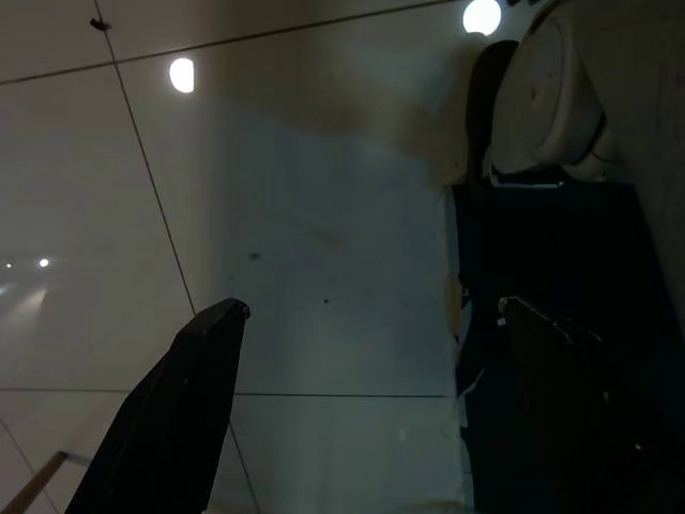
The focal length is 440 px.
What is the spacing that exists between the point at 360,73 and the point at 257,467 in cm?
81.7

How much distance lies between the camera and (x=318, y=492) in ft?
3.075

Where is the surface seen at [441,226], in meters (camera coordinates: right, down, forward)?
(0.135, -0.046, 0.628)

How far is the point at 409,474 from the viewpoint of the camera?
864 millimetres

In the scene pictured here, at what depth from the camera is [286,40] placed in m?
0.553

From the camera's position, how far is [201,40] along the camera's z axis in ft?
1.869

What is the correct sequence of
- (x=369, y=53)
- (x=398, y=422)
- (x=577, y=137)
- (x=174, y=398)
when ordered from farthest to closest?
(x=398, y=422)
(x=369, y=53)
(x=577, y=137)
(x=174, y=398)

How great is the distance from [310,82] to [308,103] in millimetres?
26

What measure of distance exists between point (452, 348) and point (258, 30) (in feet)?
1.783

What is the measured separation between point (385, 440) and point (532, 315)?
81.5 cm

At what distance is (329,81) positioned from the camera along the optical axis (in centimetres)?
57.0

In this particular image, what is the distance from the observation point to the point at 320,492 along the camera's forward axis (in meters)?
0.936

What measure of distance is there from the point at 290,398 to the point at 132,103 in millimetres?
574

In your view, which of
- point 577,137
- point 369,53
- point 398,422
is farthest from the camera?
point 398,422

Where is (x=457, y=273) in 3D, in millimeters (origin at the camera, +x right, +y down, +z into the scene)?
(161, 22, 639)

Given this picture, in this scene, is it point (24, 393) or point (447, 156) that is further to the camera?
point (24, 393)

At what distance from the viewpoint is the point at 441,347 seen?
0.714 meters

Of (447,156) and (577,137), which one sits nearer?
(577,137)

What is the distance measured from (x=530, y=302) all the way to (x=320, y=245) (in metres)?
0.590

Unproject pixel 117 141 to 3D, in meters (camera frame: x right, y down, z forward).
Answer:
(-0.349, -0.177, 0.656)

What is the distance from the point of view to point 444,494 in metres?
0.875

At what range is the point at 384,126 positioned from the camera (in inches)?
23.13

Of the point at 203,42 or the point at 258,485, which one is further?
the point at 258,485
